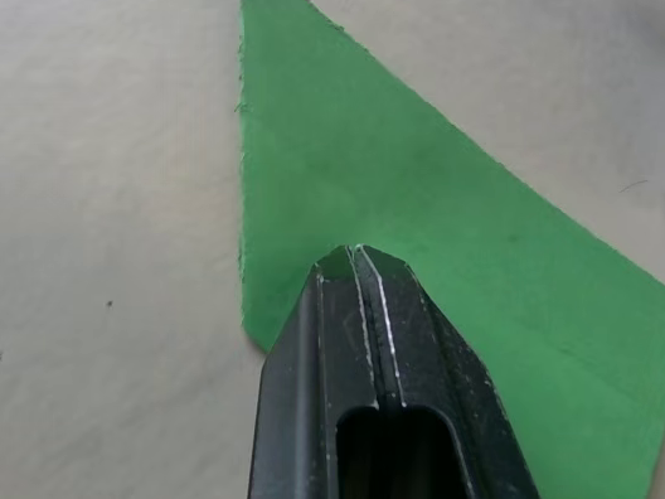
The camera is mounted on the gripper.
please estimate depth for the long triangle located at (441, 207)
11.2cm

hey which is further back, the point at (181, 429) or the point at (102, 33)
the point at (102, 33)

Need to know if the point at (98, 237) is further from the camera than the point at (533, 206). Reply YES or NO.
NO

Now find how far the long triangle located at (441, 207) is from the point at (181, 429).
7.0cm

